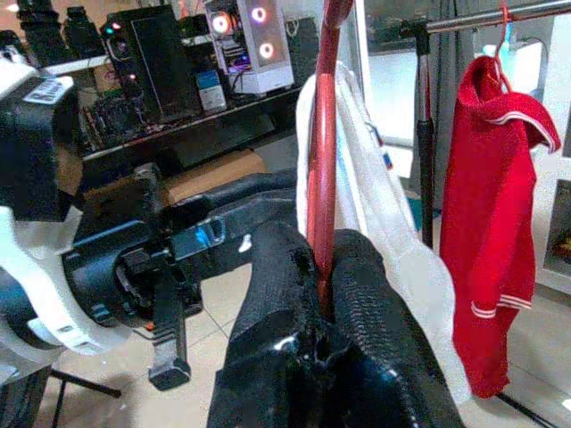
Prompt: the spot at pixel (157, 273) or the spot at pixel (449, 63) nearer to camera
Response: the spot at pixel (157, 273)

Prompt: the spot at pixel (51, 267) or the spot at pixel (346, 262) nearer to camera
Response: the spot at pixel (346, 262)

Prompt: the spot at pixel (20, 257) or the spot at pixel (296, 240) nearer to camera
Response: the spot at pixel (296, 240)

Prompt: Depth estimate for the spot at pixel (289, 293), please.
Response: approx. 6.4 cm

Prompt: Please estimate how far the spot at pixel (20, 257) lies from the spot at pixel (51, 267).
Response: approx. 1.1 cm

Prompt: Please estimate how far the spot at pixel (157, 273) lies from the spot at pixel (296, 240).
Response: approx. 8.7 cm

